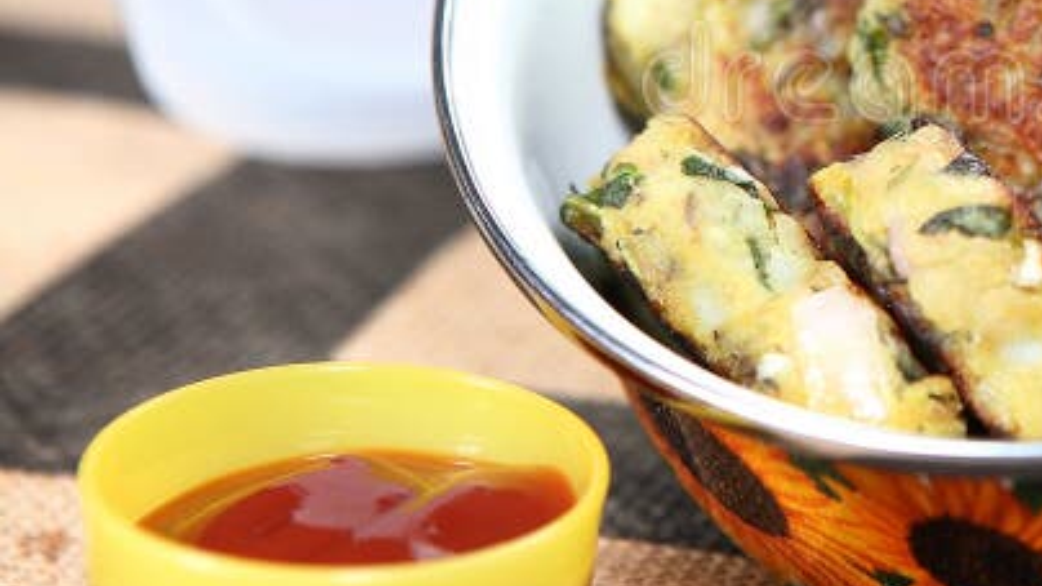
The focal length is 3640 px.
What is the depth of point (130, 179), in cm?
53.1
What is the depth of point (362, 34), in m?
0.52
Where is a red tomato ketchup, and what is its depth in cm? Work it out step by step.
Pixel: (364, 509)
Endpoints: (143, 520), (571, 499)
Apparent size = √((571 − 143)² + (520 − 499)²) = 429 px
True size ≈ 4.4 cm
Depth = focal length × true size ÷ apparent size = 3640 × 4.4 ÷ 429 = 37.3 cm
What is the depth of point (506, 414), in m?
0.38
